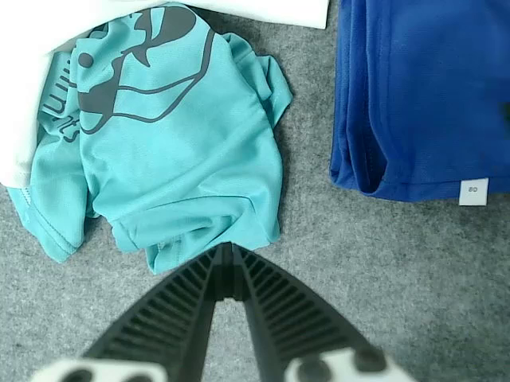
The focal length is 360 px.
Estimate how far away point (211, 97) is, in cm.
23.1
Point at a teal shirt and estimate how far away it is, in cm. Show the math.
Position in the image: (162, 109)
Opposite edges: (39, 126), (277, 148)
Apparent span = sqrt((277 - 39)**2 + (148 - 126)**2) = 239 px
Real span ~ 16.7 cm
Distance = focal length * real span / apparent span = 360 * 16.7 / 239 = 25.2 cm
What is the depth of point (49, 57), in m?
0.237
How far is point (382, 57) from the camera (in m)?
0.215
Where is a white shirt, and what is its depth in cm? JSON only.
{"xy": [36, 31], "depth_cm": 23.3}
